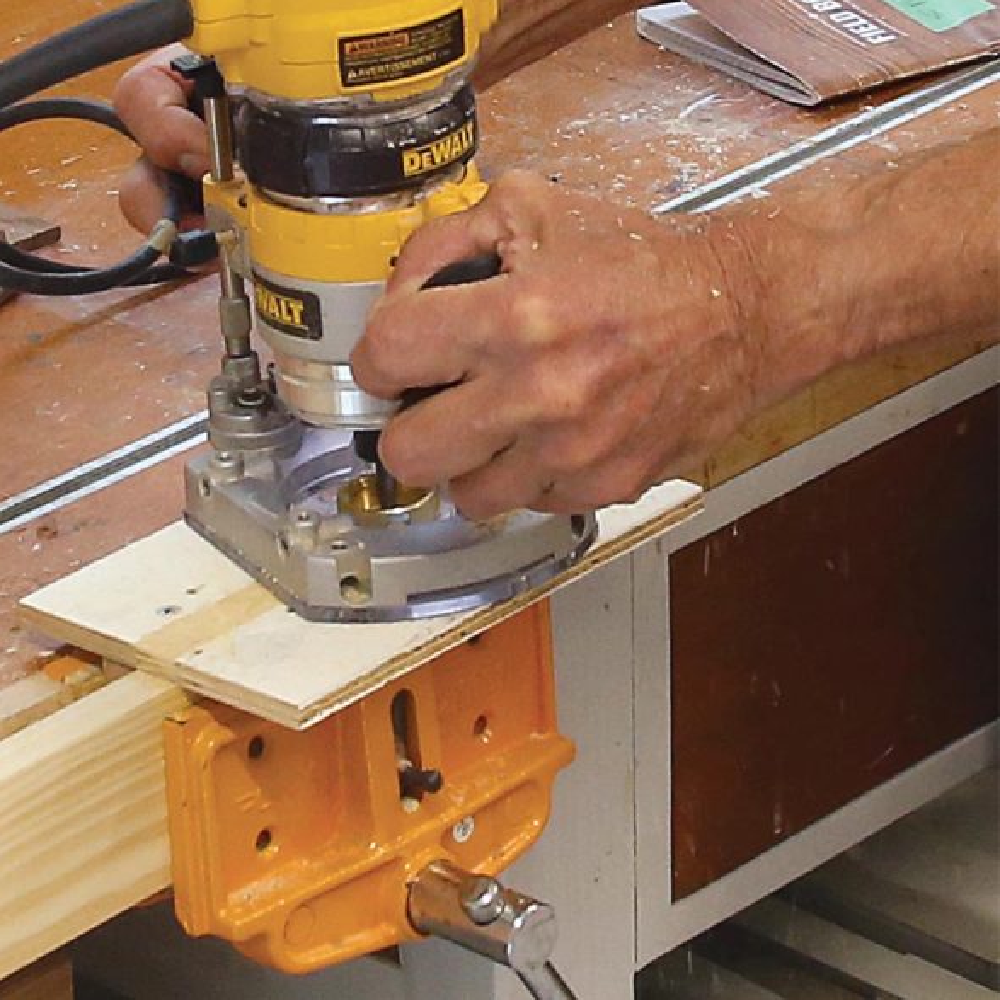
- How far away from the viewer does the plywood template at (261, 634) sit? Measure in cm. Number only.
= 137
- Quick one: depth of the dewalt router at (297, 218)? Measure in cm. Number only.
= 134
